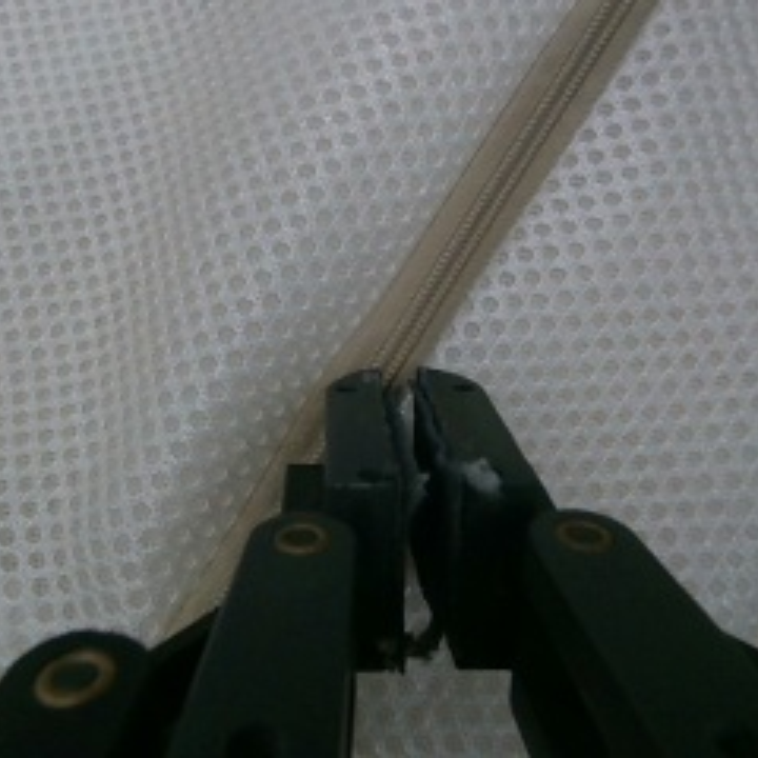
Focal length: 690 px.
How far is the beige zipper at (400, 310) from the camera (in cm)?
10.3
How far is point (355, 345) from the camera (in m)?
0.104
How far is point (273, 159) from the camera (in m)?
0.100
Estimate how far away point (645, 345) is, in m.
0.101
